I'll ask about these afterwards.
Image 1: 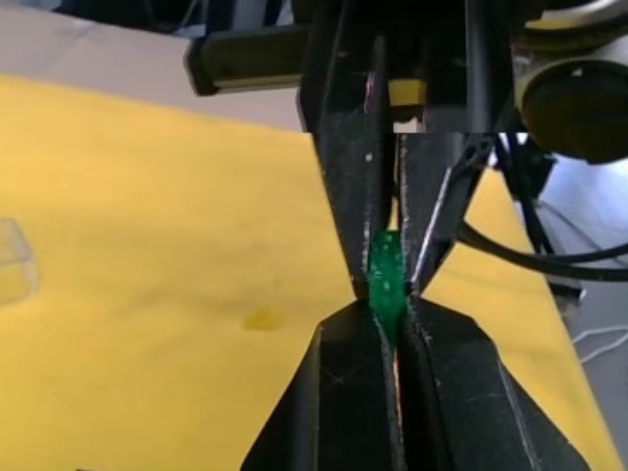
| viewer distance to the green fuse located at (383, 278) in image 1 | 96 millimeters |
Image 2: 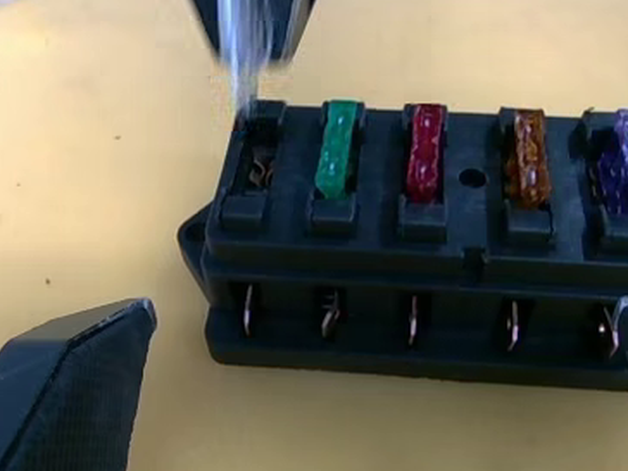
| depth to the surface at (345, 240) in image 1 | 115 millimeters |
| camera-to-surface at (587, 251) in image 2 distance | 112 millimeters |
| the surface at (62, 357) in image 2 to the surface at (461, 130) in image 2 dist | 88 millimeters |
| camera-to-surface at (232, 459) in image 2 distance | 117 millimeters |
